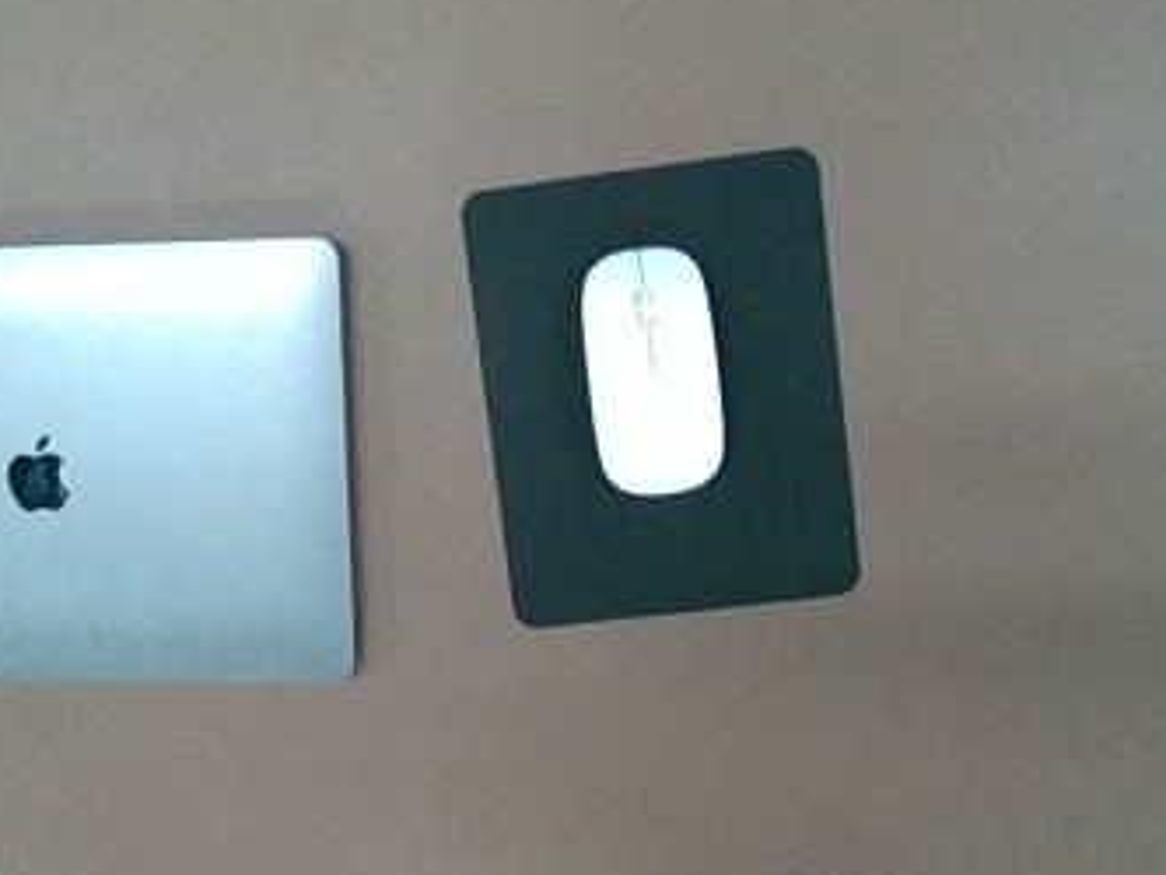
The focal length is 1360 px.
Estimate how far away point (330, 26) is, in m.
0.625
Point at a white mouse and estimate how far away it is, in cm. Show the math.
Location: (646, 316)
Edge pixels: (639, 251), (666, 494)
Apparent size = sqrt((666 - 639)^2 + (494 - 251)^2) = 244 px
Physical size ≈ 11.2 cm
Depth = focal length * physical size / apparent size = 1360 * 11.2 / 244 = 62.4 cm
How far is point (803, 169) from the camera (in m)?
0.617
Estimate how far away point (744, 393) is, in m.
0.630
